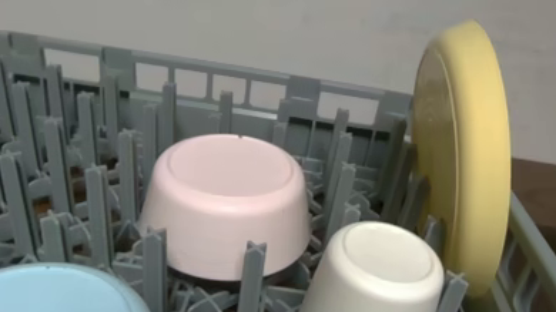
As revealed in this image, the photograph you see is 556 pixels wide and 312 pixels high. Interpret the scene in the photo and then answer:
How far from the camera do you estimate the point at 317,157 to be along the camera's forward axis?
0.508 m

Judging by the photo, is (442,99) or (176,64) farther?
(176,64)

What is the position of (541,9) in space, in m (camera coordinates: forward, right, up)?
(0.553, 0.309, 0.172)

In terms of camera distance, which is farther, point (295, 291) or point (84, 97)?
point (84, 97)

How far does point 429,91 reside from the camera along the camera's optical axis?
328 millimetres

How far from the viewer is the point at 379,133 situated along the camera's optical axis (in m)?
0.492

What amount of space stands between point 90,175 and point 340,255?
0.180 m

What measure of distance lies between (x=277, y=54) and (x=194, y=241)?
363 millimetres

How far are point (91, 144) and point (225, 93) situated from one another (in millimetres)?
145

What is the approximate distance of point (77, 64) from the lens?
54.4 centimetres

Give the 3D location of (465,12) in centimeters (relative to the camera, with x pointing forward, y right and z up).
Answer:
(56.1, 22.2, 17.0)

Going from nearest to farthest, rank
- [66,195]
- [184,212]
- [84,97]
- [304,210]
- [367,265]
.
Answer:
[367,265]
[184,212]
[304,210]
[66,195]
[84,97]

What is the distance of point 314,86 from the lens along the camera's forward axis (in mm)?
484

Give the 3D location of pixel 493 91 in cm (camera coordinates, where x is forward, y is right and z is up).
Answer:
(25.0, 11.6, 3.4)

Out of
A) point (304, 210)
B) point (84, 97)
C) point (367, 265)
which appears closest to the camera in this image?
point (367, 265)

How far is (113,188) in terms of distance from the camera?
40.7 cm

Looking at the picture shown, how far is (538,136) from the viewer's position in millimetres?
621

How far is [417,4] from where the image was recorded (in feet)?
1.843

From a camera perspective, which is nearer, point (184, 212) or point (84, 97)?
point (184, 212)

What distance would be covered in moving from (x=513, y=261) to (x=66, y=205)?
340 millimetres

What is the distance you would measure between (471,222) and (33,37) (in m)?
0.467

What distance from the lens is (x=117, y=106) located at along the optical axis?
0.511 m
